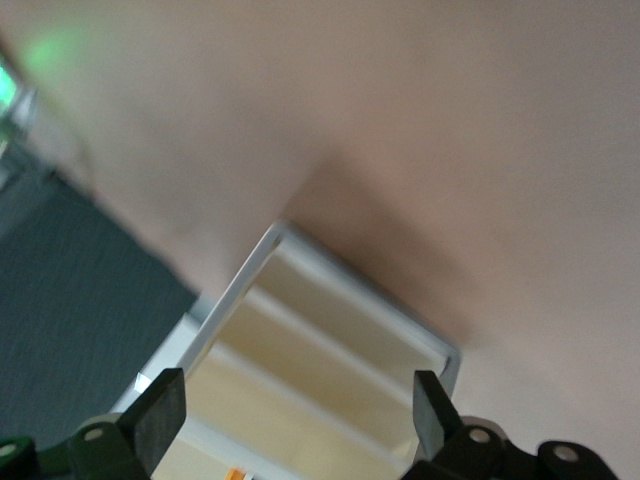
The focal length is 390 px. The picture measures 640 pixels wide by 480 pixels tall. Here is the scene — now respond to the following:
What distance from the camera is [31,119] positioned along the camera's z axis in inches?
22.38

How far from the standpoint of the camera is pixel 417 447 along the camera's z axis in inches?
16.67

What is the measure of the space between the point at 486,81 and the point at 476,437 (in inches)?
7.68

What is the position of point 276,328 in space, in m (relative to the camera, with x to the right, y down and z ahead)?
(-0.050, 0.090, 0.416)

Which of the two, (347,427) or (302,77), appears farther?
(347,427)

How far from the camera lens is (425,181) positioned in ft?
0.985

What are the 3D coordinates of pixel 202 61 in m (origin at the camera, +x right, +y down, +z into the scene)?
(-0.100, -0.151, 0.318)

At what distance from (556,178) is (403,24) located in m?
0.135

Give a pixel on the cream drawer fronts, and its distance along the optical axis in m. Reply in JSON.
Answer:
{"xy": [331, 340], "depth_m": 0.422}

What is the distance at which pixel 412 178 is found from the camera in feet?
1.001

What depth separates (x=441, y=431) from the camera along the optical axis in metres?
0.115

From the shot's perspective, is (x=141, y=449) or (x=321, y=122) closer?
(x=141, y=449)

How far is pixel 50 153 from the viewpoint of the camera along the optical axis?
0.648 metres

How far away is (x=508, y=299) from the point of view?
1.179ft

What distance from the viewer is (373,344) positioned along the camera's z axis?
1.532 ft

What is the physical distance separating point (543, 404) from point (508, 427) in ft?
0.462

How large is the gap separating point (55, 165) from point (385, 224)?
2.070 feet
